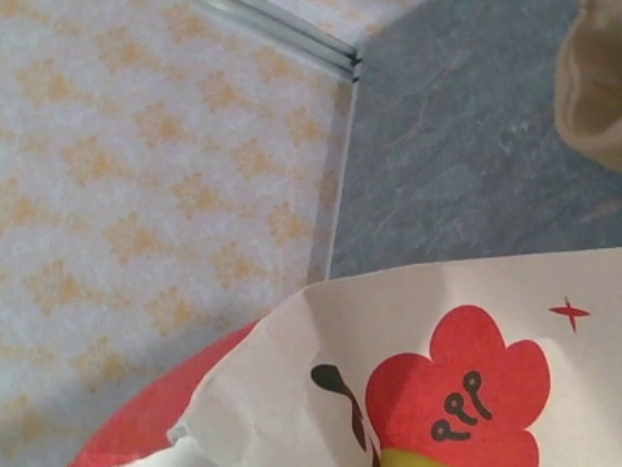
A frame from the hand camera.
<question>For this image, determine the depth of the spot at pixel <283, 238>. Answer in a sentence.</question>
<answer>From the viewpoint of this photo, the spot at pixel <283, 238> is 0.812 meters away.</answer>
<question>dist the spot at pixel <293, 278> to the spot at pixel <368, 17>? Answer in a sentence.</question>
<answer>The segment joining the spot at pixel <293, 278> and the spot at pixel <368, 17> has a length of 0.360 meters.</answer>
<question>How far into the scene is the spot at pixel <602, 452>, counting from the camera? Answer in a sentence.</question>
<answer>The estimated depth of the spot at pixel <602, 452> from the camera is 0.114 meters.</answer>
<question>Checking: how far is the spot at pixel <368, 17> from my camera right now? Answer in a sentence.</question>
<answer>The distance from the camera to the spot at pixel <368, 17> comes out to 0.810 meters.</answer>
<question>need distance the spot at pixel <5, 393> to the spot at pixel <151, 183>
Answer in a sentence.</question>
<answer>Going straight from the spot at pixel <5, 393> to the spot at pixel <151, 183> covers 0.267 meters.</answer>
<question>Does the spot at pixel <151, 183> or the spot at pixel <5, 393> sit farther from the camera? Answer in a sentence.</question>
<answer>Of the spot at pixel <151, 183> and the spot at pixel <5, 393>, the more distant from the viewpoint is the spot at pixel <151, 183>.</answer>
<question>The spot at pixel <293, 278> is how far from the camera? Answer in a sentence.</question>
<answer>The distance from the camera to the spot at pixel <293, 278> comes out to 0.810 meters.</answer>
